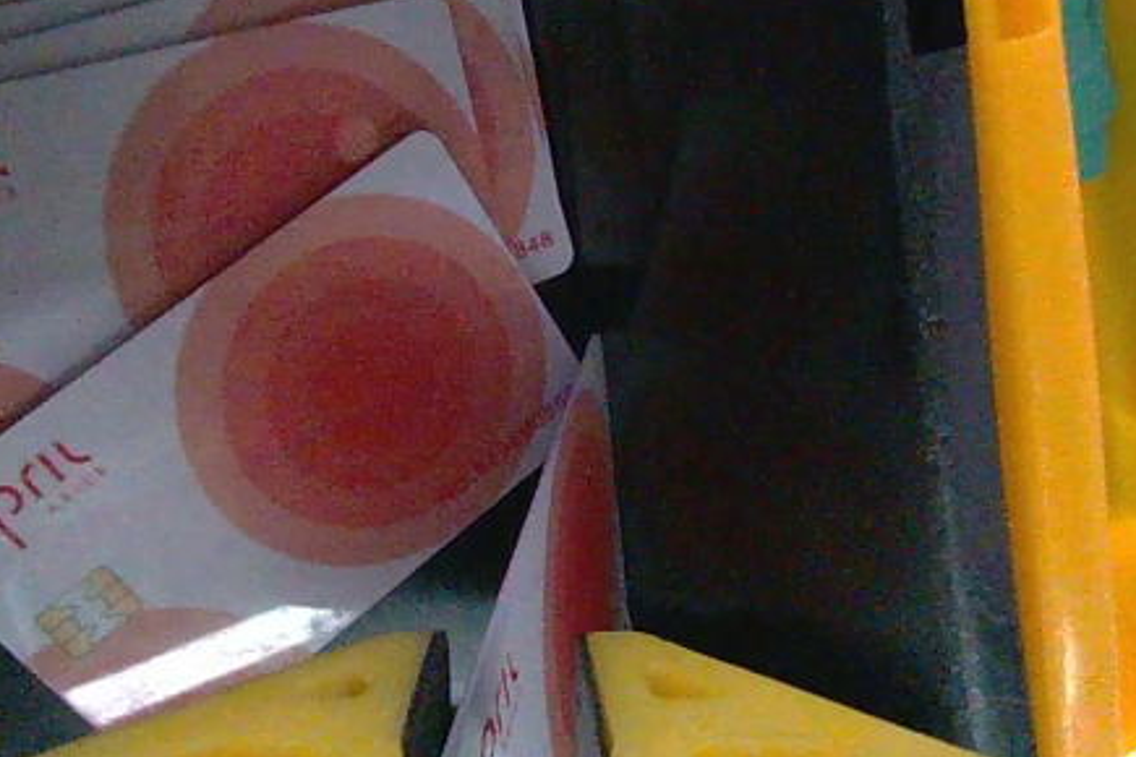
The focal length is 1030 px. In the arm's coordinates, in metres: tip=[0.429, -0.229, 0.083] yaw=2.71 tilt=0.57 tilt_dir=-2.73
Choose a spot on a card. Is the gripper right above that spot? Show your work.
Card: pixel (199, 512)
Going straight down, the gripper lands at: (362, 469)
Gap right in the picture ~ -0.022 m
Gap up in the picture ~ -0.004 m
Picture right, in the arm's axes = (cos(yaw), sin(yaw)) = (cos(2.71), sin(2.71)) = (-0.908, 0.418)
Picture up, in the arm's axes = (-sin(yaw), cos(yaw)) = (-0.418, -0.908)
Move = gap right * picture right + gap up * picture up = -0.022 * (-0.908, 0.418) + (-0.004) * (-0.418, -0.908) = (0.022, -0.006) m
Goal = tip + move = (0.429, -0.229) + (0.022, -0.006) = (0.451, -0.235) m
Length of the move = sqrt(0.022**2 + (-0.006)**2) = 0.023 m
Lined up (within 0.02 m)? 0.023 >= 0.02, so no
